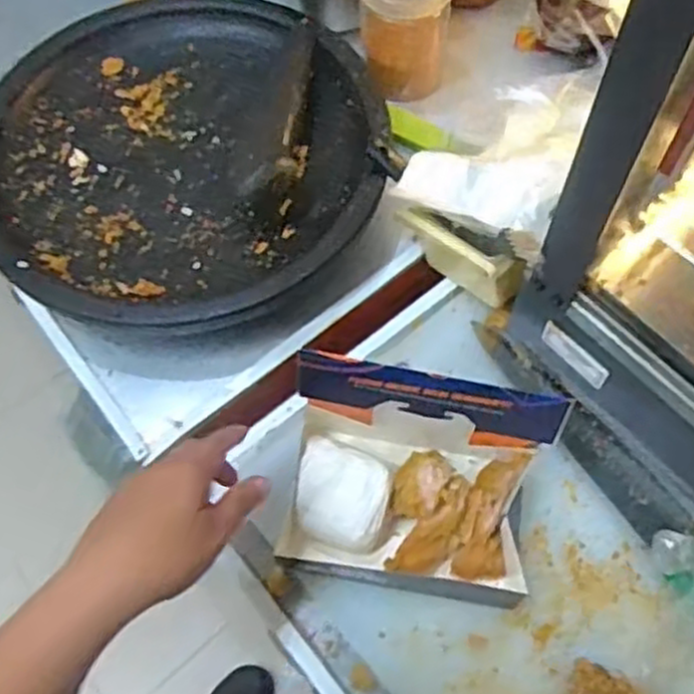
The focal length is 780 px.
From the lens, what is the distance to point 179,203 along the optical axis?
701mm

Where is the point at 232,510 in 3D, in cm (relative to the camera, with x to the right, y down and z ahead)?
(-6.9, 9.8, 48.8)

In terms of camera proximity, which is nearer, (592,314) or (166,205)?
(592,314)

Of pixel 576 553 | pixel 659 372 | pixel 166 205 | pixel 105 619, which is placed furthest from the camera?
pixel 166 205

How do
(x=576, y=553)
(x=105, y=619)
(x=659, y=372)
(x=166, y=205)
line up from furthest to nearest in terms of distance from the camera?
(x=166, y=205) → (x=576, y=553) → (x=659, y=372) → (x=105, y=619)

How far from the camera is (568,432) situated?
64.4 centimetres

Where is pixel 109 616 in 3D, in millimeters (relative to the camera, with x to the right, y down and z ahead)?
(-125, 141, 433)

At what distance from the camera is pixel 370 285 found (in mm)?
716

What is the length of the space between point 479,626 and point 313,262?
31.2 centimetres

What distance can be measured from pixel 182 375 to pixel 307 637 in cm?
23.2

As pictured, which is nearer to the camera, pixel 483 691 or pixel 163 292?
pixel 483 691

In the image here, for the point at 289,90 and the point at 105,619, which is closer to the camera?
the point at 105,619

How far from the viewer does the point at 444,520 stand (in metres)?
0.569

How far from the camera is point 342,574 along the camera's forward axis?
58.2cm

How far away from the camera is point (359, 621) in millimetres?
585

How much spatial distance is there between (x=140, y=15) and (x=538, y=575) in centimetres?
64.4

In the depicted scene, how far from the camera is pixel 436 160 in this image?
0.662 meters

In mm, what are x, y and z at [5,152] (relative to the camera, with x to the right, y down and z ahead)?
(-308, -177, 706)

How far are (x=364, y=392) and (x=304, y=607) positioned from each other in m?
0.178

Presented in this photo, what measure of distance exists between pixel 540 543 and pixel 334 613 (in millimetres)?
165

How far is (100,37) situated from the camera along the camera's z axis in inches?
29.96

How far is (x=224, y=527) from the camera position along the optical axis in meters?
0.478
